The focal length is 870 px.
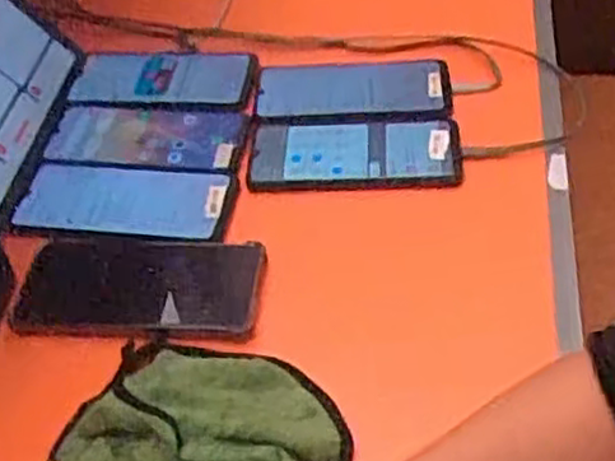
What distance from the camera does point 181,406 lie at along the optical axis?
0.517 metres

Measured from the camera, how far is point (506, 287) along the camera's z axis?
2.177ft

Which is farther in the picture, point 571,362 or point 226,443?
point 226,443

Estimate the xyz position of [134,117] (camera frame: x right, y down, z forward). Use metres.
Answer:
(-0.149, -0.097, 0.757)

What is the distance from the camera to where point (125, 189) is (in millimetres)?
689

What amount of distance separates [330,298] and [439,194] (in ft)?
0.381

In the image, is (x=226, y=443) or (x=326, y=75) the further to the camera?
(x=326, y=75)

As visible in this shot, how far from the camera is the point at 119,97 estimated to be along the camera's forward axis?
77.7 cm

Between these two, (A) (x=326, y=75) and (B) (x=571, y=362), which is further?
(A) (x=326, y=75)

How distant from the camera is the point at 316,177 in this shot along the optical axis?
2.235 ft

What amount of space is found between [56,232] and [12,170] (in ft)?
0.237

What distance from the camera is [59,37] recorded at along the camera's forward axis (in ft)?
2.643

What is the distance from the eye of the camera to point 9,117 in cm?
71.5

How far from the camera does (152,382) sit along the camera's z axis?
52.7 centimetres

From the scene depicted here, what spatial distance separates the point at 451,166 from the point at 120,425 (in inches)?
12.49

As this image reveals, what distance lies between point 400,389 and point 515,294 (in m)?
0.113

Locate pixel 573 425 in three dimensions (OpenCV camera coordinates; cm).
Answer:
(12.2, 8.9, 39.7)

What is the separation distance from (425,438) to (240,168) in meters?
0.255

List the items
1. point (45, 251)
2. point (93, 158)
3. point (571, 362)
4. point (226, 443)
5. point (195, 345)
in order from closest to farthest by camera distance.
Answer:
1. point (571, 362)
2. point (226, 443)
3. point (195, 345)
4. point (45, 251)
5. point (93, 158)

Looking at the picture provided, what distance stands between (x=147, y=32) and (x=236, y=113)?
0.139 meters

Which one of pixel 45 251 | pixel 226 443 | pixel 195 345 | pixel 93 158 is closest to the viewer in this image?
pixel 226 443

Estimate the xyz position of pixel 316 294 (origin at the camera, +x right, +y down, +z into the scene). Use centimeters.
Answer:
(0.7, 4.9, 66.0)

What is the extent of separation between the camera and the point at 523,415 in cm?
39.6
